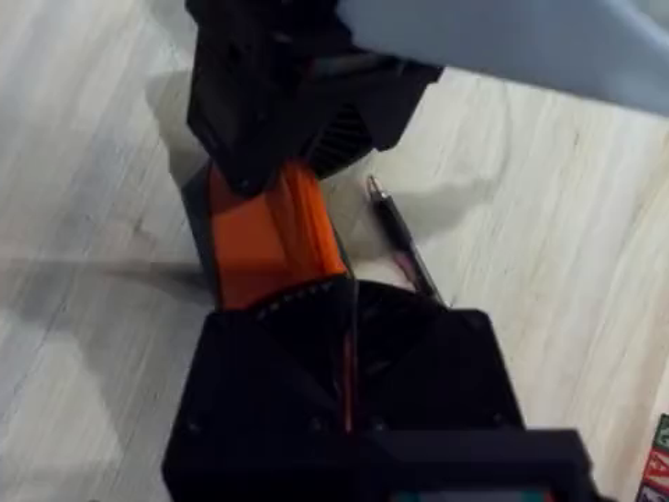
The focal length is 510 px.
<question>the depth at the spot at pixel (517, 363) (centimeters)? Just the number.</question>
<answer>38.3</answer>
<question>the depth at the spot at pixel (611, 290) (centimeters)? Just the number.</question>
<answer>41.4</answer>
<question>the depth at the spot at pixel (59, 434) (centimeters)? Just the number.</question>
<answer>27.7</answer>
<question>the depth at the spot at pixel (406, 134) (centimeters)? Just the number.</question>
<answer>34.0</answer>
